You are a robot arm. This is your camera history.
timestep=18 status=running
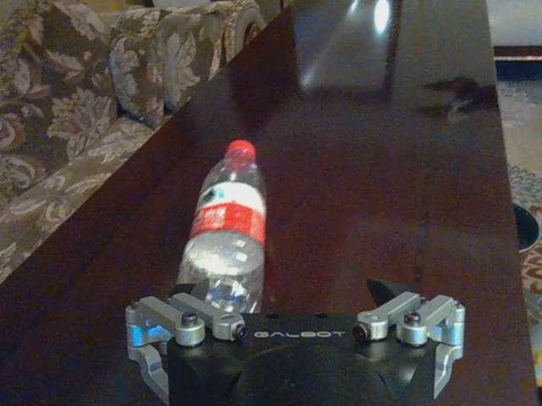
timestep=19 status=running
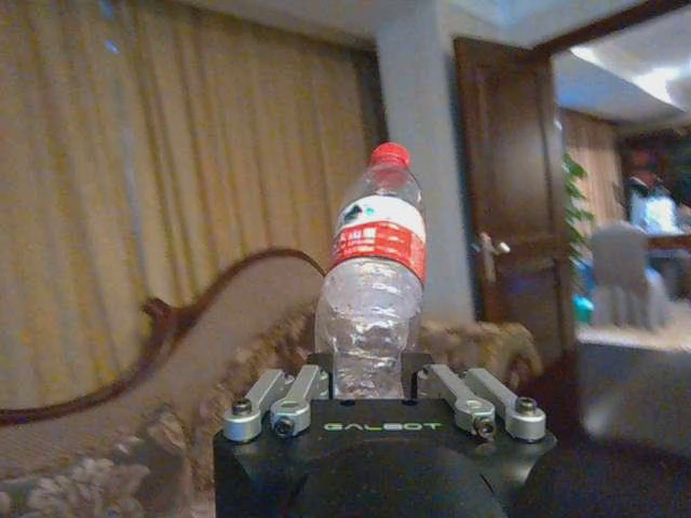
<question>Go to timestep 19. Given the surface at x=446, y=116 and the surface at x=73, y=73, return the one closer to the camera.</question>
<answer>The surface at x=73, y=73</answer>
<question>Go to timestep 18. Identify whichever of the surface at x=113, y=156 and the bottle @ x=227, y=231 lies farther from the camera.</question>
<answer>The surface at x=113, y=156</answer>
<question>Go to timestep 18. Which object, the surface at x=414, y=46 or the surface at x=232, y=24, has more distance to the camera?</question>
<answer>The surface at x=232, y=24</answer>
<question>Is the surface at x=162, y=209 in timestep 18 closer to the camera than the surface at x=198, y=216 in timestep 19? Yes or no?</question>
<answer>Yes</answer>
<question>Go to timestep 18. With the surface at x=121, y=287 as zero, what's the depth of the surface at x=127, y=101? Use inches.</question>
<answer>39.9 inches</answer>
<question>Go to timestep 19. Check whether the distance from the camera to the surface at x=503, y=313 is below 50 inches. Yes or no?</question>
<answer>No</answer>
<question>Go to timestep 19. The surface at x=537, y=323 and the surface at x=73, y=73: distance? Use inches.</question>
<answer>101.0 inches</answer>
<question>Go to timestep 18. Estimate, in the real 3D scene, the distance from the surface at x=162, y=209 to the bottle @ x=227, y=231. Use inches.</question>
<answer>6.3 inches</answer>
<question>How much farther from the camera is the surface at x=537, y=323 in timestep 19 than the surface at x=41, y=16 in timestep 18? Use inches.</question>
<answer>49.3 inches</answer>
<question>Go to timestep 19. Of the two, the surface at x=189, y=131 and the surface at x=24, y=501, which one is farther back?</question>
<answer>The surface at x=189, y=131</answer>
